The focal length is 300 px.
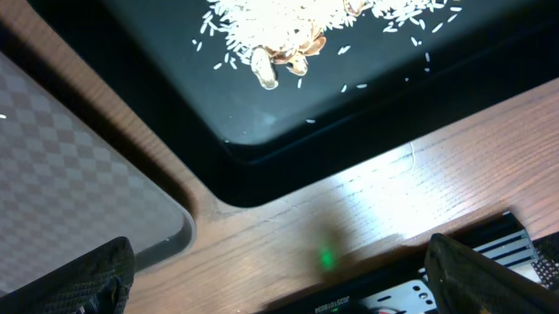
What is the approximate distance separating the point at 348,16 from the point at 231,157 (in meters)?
0.128

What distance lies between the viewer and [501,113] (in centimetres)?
21.6

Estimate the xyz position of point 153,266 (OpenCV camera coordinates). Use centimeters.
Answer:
(-13.3, 11.5, 30.9)

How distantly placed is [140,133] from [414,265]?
29.5cm

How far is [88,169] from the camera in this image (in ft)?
0.792

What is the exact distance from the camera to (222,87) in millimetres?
200

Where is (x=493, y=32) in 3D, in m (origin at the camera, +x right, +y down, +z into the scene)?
(0.131, -0.076, 0.181)

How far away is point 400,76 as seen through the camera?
0.197 metres

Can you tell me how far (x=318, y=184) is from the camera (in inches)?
10.05

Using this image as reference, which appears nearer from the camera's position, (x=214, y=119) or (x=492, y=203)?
(x=214, y=119)

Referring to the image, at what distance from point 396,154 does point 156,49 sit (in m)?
0.190

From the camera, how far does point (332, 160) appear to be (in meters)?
0.199

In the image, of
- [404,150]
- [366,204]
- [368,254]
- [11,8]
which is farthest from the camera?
[368,254]

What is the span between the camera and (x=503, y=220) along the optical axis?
0.926ft

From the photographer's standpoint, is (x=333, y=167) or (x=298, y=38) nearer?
(x=298, y=38)

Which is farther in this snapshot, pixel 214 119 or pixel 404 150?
pixel 404 150

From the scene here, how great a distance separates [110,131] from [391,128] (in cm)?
20.3

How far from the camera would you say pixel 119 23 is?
0.173 meters

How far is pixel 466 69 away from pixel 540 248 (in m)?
0.244

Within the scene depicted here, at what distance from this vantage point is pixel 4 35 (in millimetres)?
179

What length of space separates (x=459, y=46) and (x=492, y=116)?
67mm

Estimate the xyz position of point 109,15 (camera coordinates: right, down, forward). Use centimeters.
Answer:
(-10.0, -8.3, 16.9)

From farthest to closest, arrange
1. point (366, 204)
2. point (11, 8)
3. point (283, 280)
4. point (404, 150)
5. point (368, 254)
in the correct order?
point (283, 280), point (368, 254), point (366, 204), point (404, 150), point (11, 8)
